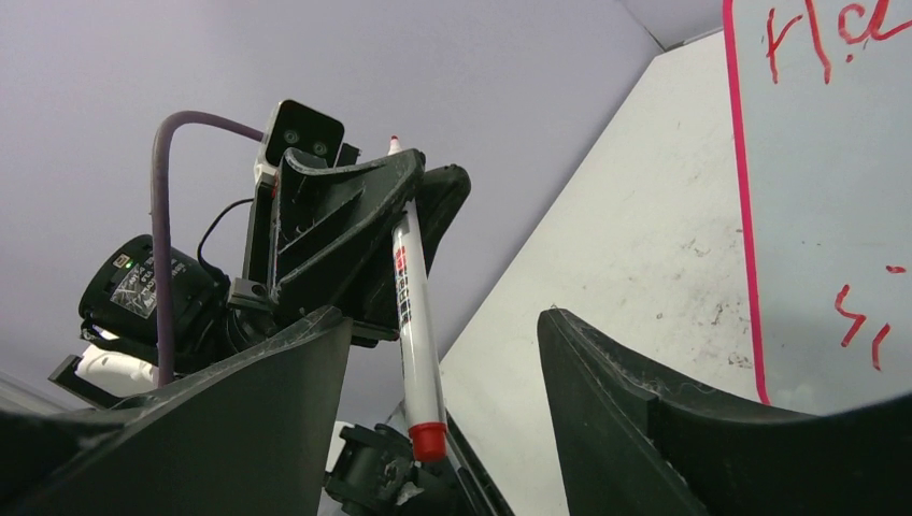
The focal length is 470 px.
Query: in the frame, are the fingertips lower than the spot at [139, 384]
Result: no
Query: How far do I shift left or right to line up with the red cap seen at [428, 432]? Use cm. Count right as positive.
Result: -0.3
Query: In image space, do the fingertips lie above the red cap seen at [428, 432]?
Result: yes
